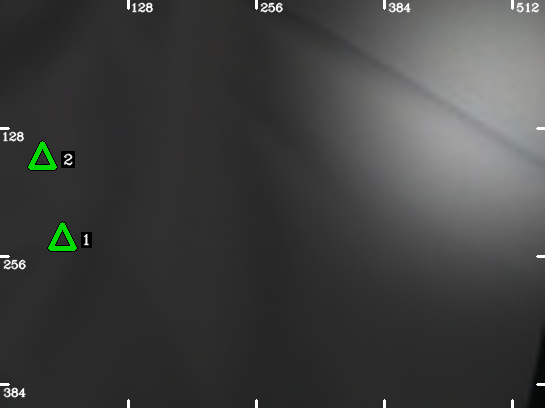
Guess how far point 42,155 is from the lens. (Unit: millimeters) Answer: 188 mm
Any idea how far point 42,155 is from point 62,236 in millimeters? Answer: 22 mm
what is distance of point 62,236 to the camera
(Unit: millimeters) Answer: 177 mm
